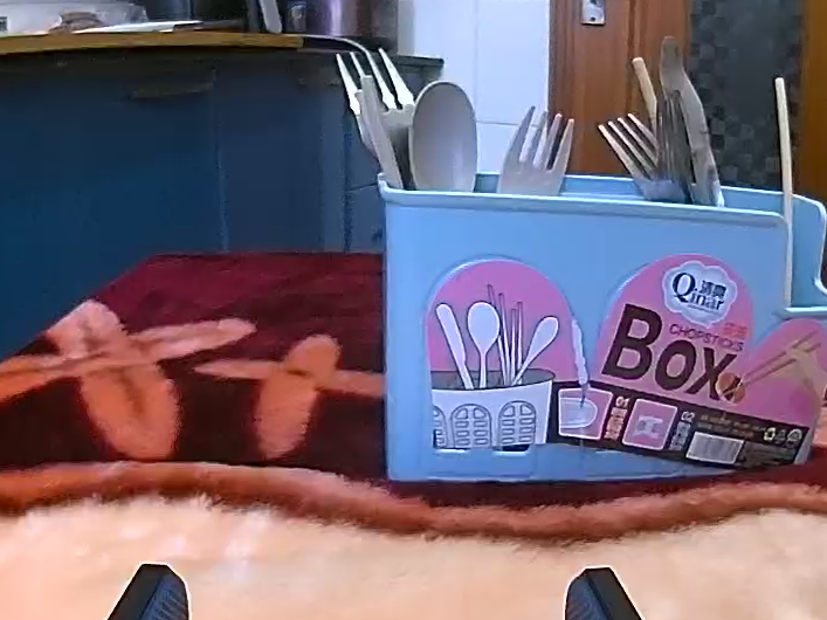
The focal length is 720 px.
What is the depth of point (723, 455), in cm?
26.6
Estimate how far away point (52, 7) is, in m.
1.143
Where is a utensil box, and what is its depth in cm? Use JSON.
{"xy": [675, 363], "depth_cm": 24.8}
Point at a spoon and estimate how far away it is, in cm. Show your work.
Location: (487, 325)
Endpoints: (483, 301), (483, 388)
Size in the image = 388 − 301 = 87 px
True size ≈ 3.1 cm
Distance from the camera = focal length × true size / size in the image = 720 × 3.1 / 87 = 25.7 cm
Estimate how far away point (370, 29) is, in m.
1.397
